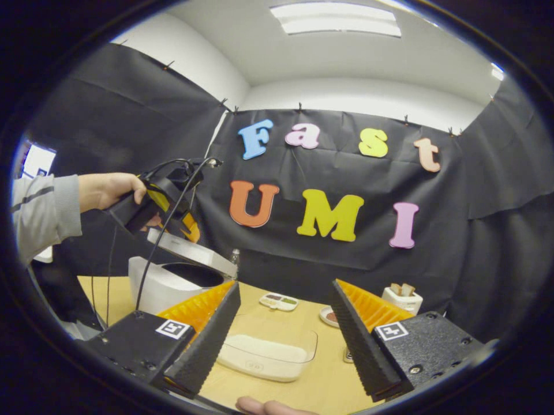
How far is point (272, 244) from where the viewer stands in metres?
1.08

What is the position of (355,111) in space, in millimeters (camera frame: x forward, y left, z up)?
(1210, -622, 889)

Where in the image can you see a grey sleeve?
(43, 214)

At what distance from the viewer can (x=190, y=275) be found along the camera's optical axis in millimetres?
546

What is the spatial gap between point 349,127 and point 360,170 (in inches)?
15.44

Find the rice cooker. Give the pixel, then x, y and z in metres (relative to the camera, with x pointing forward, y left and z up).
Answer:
(161, 288), at (0.295, 0.242, -0.189)

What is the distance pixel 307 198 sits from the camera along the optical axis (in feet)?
3.56

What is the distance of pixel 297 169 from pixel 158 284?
1029 mm

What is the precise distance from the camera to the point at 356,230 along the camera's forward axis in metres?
1.00

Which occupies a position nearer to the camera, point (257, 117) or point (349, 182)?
point (349, 182)

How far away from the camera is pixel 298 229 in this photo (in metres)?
1.07

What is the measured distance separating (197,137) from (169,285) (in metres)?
1.23

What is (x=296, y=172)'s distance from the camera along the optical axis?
44.71 inches

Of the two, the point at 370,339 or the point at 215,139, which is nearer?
the point at 370,339

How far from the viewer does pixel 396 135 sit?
1003mm

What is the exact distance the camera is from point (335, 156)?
42.95 inches

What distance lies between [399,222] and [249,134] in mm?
1230

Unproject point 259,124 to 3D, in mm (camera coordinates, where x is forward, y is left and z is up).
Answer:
(1273, 138, 713)

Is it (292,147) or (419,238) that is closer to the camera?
(419,238)
